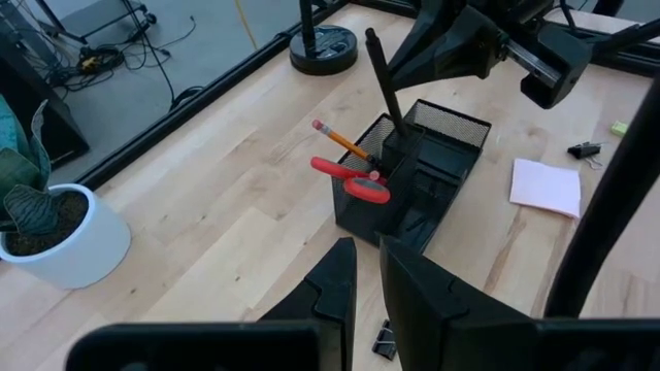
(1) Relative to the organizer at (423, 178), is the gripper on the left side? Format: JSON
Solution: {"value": true}
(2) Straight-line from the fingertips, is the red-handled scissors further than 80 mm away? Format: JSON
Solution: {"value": true}
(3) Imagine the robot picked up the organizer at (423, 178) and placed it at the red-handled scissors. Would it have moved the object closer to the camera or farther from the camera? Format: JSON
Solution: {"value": "closer"}
